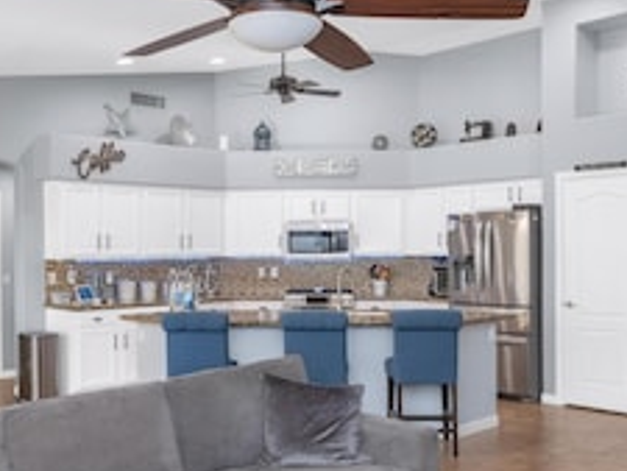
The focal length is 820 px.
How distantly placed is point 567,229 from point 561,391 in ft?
4.66

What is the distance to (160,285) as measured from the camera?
8689 mm

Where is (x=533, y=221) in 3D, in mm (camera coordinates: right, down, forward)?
(1972, -107, 7547)

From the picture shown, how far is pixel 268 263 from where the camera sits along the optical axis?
30.0 ft

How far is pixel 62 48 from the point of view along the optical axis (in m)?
7.10

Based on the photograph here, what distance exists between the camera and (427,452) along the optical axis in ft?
11.8

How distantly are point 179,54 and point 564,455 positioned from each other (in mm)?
5115

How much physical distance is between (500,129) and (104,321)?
14.5 feet

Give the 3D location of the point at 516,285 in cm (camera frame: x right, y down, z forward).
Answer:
(184, 47, 757)

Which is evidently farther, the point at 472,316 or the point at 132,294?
the point at 132,294

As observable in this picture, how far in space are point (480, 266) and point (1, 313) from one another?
5.39m

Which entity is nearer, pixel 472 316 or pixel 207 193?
pixel 472 316

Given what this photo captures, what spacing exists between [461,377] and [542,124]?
2729 millimetres

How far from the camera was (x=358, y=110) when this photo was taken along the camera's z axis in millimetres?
9373

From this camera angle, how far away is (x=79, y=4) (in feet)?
19.2

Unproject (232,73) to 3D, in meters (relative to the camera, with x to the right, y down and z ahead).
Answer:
(-0.95, -1.84, 9.59)

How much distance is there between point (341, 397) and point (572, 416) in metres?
3.77

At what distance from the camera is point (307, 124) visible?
31.0ft

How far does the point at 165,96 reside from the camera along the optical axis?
9.23m

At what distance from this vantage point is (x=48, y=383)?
755 cm
